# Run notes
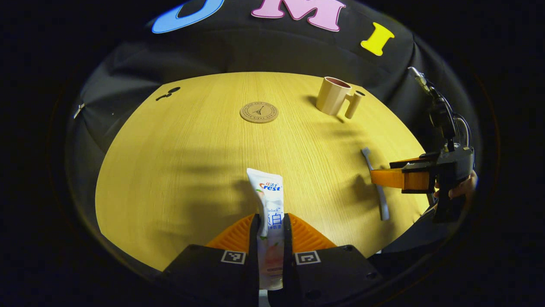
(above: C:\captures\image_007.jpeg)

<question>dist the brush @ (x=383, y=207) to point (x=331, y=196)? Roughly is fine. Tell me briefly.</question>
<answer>129 mm</answer>
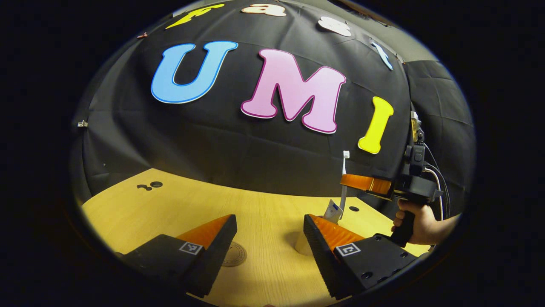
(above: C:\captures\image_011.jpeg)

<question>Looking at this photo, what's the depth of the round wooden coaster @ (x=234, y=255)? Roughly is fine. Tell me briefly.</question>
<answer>213 mm.</answer>
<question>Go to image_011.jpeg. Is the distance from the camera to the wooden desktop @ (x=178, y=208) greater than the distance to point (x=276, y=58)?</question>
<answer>No</answer>
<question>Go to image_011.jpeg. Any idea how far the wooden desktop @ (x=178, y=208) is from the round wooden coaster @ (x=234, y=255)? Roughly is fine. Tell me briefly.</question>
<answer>Looks like 214 mm.</answer>
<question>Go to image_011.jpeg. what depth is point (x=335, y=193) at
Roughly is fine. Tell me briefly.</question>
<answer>Estimated at 590 mm.</answer>
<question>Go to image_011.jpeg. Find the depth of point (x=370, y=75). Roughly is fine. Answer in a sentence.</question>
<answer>That's 408 mm.</answer>
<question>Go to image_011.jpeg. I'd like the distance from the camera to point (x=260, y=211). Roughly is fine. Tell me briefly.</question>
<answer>Around 393 mm.</answer>
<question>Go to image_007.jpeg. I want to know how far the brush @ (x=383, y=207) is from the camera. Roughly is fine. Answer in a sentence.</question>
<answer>It's about 184 mm away.</answer>
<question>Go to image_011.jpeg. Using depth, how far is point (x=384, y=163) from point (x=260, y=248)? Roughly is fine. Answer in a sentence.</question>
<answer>My estimate is 754 mm.</answer>
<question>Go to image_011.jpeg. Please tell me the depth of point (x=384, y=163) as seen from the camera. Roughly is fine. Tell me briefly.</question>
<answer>Estimated at 568 mm.</answer>
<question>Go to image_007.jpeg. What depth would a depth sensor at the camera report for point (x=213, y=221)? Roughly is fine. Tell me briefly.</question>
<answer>Approximately 160 mm.</answer>
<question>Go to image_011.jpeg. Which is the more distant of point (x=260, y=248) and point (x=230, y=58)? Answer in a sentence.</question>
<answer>The more distant is point (x=230, y=58).</answer>
